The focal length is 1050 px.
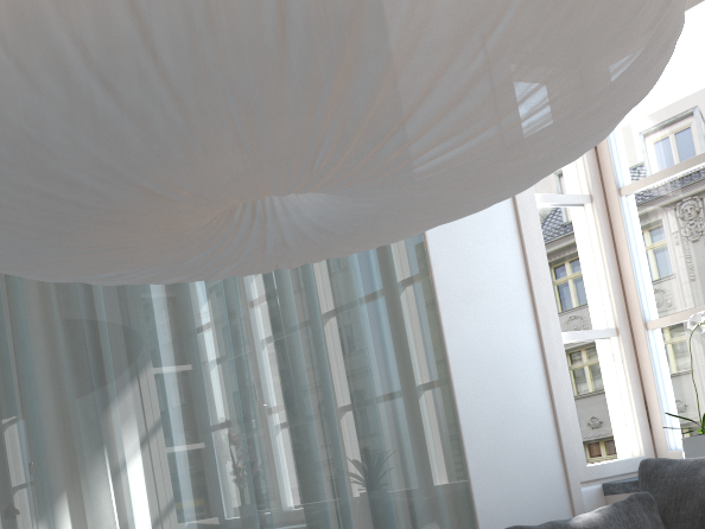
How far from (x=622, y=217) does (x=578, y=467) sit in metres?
1.02

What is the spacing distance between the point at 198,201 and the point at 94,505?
140cm

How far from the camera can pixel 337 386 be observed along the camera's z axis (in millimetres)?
3338

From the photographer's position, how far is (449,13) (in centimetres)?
140

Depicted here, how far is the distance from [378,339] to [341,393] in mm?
245

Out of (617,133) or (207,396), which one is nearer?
(207,396)

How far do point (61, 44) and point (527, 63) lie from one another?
0.64 m

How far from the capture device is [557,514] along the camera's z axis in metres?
3.74

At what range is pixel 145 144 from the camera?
57.6 inches

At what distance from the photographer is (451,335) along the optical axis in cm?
367

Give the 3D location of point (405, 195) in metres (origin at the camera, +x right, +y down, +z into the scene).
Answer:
(0.09, -0.12, 1.89)

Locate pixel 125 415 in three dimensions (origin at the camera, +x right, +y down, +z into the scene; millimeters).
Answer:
(-638, 421, 2891)

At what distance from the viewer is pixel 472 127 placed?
1.65 m

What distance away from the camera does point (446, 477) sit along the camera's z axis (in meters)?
3.50

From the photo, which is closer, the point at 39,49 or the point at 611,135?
the point at 39,49

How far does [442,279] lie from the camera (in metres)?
3.71

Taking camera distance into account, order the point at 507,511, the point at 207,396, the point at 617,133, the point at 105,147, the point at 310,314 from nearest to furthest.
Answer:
the point at 105,147 → the point at 207,396 → the point at 310,314 → the point at 507,511 → the point at 617,133

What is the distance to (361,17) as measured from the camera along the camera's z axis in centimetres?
135

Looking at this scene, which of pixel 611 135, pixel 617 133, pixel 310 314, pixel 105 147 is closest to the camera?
pixel 105 147

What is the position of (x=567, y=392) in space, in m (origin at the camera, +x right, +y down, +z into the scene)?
(0.79, 0.47, 3.92)

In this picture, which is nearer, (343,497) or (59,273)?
(59,273)

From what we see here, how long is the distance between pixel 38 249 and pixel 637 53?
1.03 m

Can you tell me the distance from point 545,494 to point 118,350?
65.7 inches
